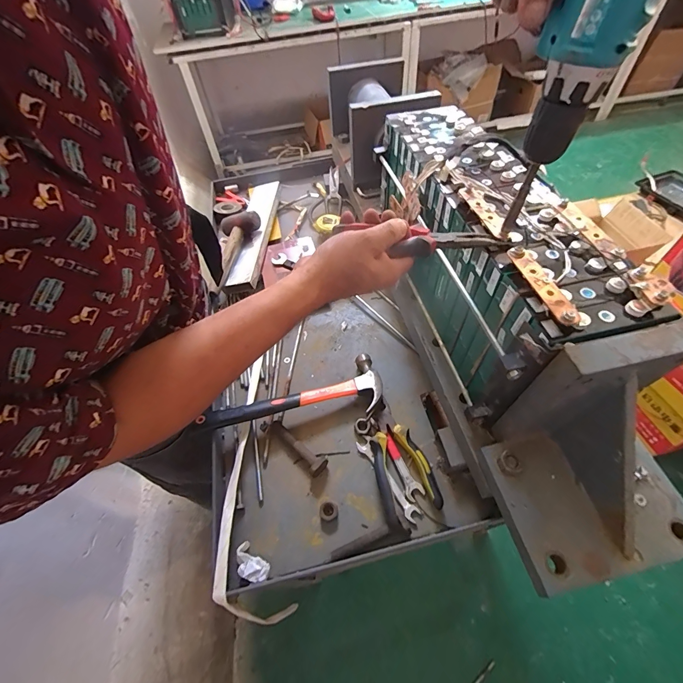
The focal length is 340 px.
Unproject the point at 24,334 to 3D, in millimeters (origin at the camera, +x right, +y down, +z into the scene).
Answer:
(-177, -4, 187)

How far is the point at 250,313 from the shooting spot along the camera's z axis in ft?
1.021

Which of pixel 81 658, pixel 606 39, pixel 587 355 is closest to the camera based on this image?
pixel 606 39

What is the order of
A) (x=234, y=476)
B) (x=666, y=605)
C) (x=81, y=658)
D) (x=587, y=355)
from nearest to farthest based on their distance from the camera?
1. (x=587, y=355)
2. (x=234, y=476)
3. (x=81, y=658)
4. (x=666, y=605)

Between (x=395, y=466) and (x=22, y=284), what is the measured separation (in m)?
0.493

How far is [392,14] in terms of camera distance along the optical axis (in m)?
1.858

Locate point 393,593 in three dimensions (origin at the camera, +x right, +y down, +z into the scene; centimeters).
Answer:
(15.2, 73.8, 98.4)

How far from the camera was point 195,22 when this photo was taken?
168.1 cm

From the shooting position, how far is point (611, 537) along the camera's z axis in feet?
1.201

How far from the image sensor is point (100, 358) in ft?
0.784

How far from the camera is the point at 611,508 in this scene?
0.367 metres

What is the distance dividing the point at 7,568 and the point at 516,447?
891 mm

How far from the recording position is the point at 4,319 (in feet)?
0.582

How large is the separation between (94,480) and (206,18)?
6.995ft

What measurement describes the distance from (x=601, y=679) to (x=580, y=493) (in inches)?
34.42

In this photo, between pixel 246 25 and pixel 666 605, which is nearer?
pixel 666 605

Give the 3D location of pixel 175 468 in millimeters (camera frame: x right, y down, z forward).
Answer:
(-293, 224, 593)

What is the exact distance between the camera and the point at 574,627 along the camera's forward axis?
2.955 ft

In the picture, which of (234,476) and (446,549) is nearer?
(234,476)

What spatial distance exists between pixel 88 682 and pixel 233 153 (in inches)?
99.21

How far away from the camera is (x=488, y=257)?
38.3 centimetres

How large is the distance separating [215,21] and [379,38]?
0.890 meters

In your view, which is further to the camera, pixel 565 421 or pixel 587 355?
pixel 565 421
